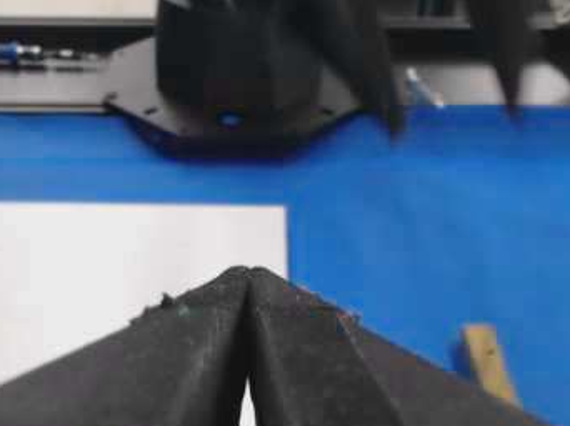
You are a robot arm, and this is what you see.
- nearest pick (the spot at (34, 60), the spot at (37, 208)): The spot at (37, 208).
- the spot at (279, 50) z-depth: 75.3 cm.
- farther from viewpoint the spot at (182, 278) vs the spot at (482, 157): The spot at (482, 157).
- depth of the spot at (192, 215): 68.4 cm.
